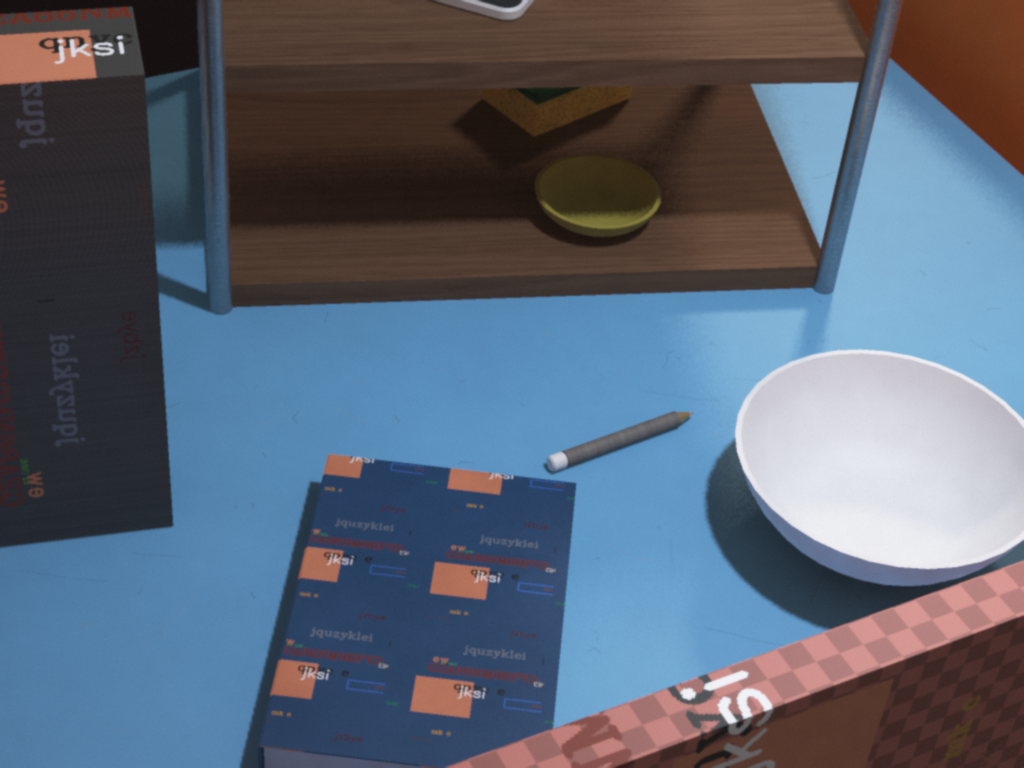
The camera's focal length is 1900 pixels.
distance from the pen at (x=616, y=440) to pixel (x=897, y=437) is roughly 162 mm
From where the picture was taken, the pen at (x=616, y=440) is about 1079 mm away.
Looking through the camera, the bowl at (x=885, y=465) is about 1084 mm away.
